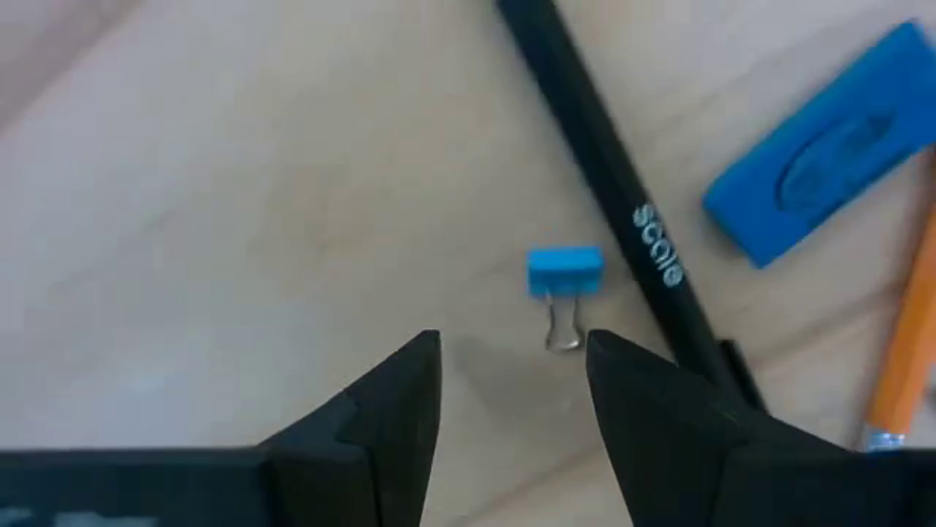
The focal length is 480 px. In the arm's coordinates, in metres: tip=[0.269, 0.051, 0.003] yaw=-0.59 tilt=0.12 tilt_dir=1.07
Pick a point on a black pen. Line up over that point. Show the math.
Black pen: at (616, 220)
Spot straight below the gripper: (514, 341)
Gap right in the image ≈ 0.020 m
Gap up in the image ≈ 0.031 m
Image right, in the arm's axes = (cos(yaw), sin(yaw)) = (cos(-0.59), sin(-0.59)) = (0.831, -0.556)
Image up, in the arm's axes = (-sin(yaw), cos(yaw)) = (0.556, 0.831)
Move = gap right × image right + gap up × image up = 0.020 × (0.831, -0.556) + 0.031 × (0.556, 0.831) = (0.034, 0.015) m
Goal = tip + move = (0.269, 0.051) + (0.034, 0.015) = (0.303, 0.066) m
Distance to move = √(0.034² + 0.015²) = 0.037 m
Already lined up (within 0.02 m)? 0.037 ≥ 0.02, so no
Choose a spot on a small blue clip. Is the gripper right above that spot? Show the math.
Small blue clip: at (563, 290)
Spot straight below the gripper: (514, 341)
Gap right in the image ≈ 0.011 m
Gap up in the image ≈ 0.014 m
Image right, in the arm's axes = (cos(yaw), sin(yaw)) = (cos(-0.59), sin(-0.59)) = (0.831, -0.556)
Image up, in the arm's axes = (-sin(yaw), cos(yaw)) = (0.556, 0.831)
Move = gap right × image right + gap up × image up = 0.011 × (0.831, -0.556) + 0.014 × (0.556, 0.831) = (0.017, 0.006) m
Goal = tip + move = (0.269, 0.051) + (0.017, 0.006) = (0.286, 0.057) m
Distance to move = √(0.017² + 0.006²) = 0.018 m
Lined up (within 0.02 m)? 0.018 < 0.02, so yes
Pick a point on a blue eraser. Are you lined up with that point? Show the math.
Blue eraser: at (819, 147)
Spot straight below the gripper: (514, 341)
Gap right in the image ≈ 0.059 m
Gap up in the image ≈ 0.045 m
Image right, in the arm's axes = (cos(yaw), sin(yaw)) = (cos(-0.59), sin(-0.59)) = (0.831, -0.556)
Image up, in the arm's axes = (-sin(yaw), cos(yaw)) = (0.556, 0.831)
Move = gap right × image right + gap up × image up = 0.059 × (0.831, -0.556) + 0.045 × (0.556, 0.831) = (0.074, 0.005) m
Goal = tip + move = (0.269, 0.051) + (0.074, 0.005) = (0.343, 0.056) m
Distance to move = √(0.074² + 0.005²) = 0.074 m
Lined up (within 0.02 m)? 0.074 ≥ 0.02, so no
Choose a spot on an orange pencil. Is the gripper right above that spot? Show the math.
Orange pencil: at (907, 352)
Spot straight below the gripper: (514, 341)
Gap right in the image ≈ 0.089 m
Gap up in the image ≈ 0.000 m
Image right, in the arm's axes = (cos(yaw), sin(yaw)) = (cos(-0.59), sin(-0.59)) = (0.831, -0.556)
Image up, in the arm's axes = (-sin(yaw), cos(yaw)) = (0.556, 0.831)
Move = gap right × image right + gap up × image up = 0.089 × (0.831, -0.556) + 0.000 × (0.556, 0.831) = (0.074, -0.049) m
Goal = tip + move = (0.269, 0.051) + (0.074, -0.049) = (0.343, 0.002) m
Distance to move = √(0.074² + (-0.049)²) = 0.089 m
Lined up (within 0.02 m)? 0.089 ≥ 0.02, so no
